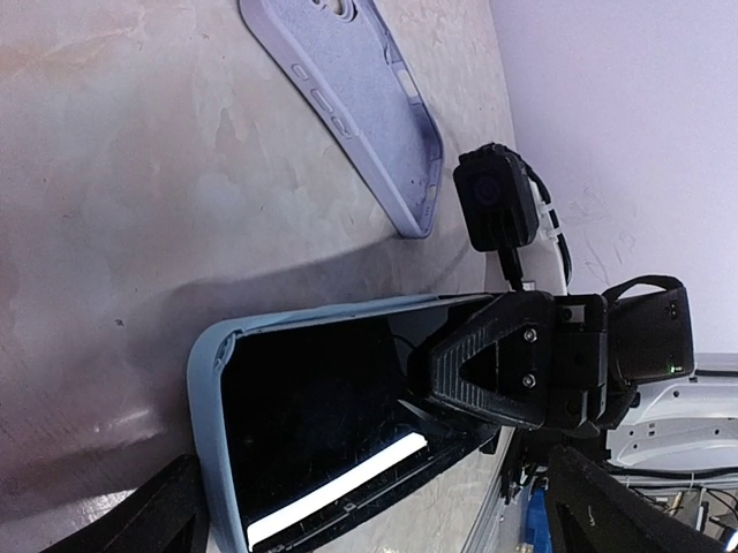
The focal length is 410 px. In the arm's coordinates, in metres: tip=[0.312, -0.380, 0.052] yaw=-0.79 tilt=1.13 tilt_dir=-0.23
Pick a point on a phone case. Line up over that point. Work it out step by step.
Phone case: at (334, 46)
Where the gripper would land: (298, 459)
Error right in the picture ≈ 0.039 m
Error up in the picture ≈ 0.152 m
Picture right, in the arm's axes = (cos(yaw), sin(yaw)) = (cos(-0.79), sin(-0.79)) = (0.704, -0.710)
Picture up, in the arm's axes = (-sin(yaw), cos(yaw)) = (0.710, 0.704)
Move = error right · picture right + error up · picture up = 0.039 · (0.704, -0.710) + 0.152 · (0.710, 0.704) = (0.135, 0.079) m
Target = tip + move = (0.312, -0.380) + (0.135, 0.079) = (0.447, -0.301) m
Length of the move = √(0.135² + 0.079²) = 0.156 m
Lined up to begin with (within 0.02 m)? 0.156 ≥ 0.02, so no
